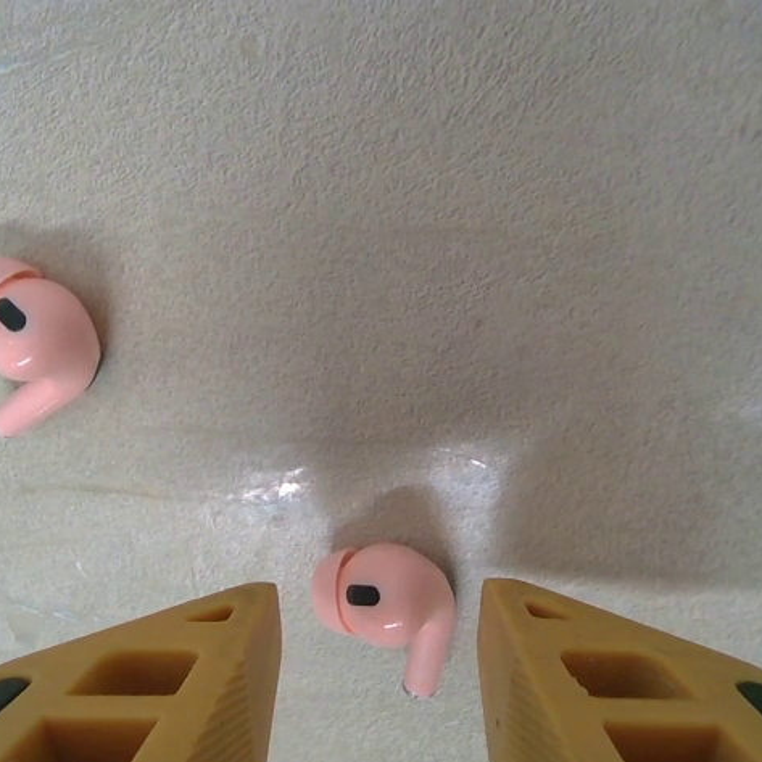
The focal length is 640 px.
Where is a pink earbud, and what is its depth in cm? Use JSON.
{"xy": [384, 600], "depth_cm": 9.6}
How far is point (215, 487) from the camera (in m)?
0.108
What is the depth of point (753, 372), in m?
0.079
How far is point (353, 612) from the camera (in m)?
0.097
